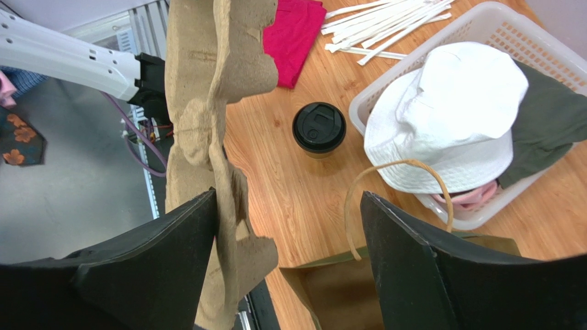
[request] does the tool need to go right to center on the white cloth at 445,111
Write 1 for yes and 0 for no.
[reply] 1
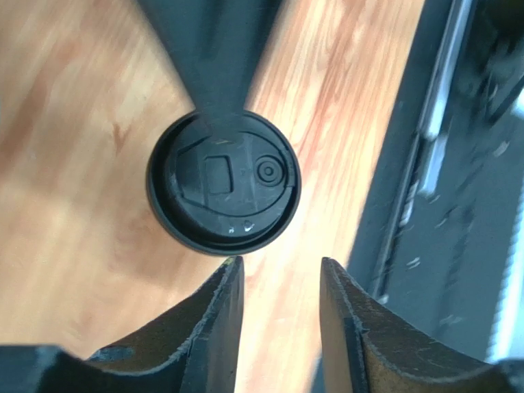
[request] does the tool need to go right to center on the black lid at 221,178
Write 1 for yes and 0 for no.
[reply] 0
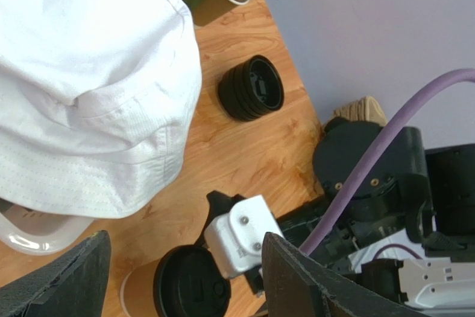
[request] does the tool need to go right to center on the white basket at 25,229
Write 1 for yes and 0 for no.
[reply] 0
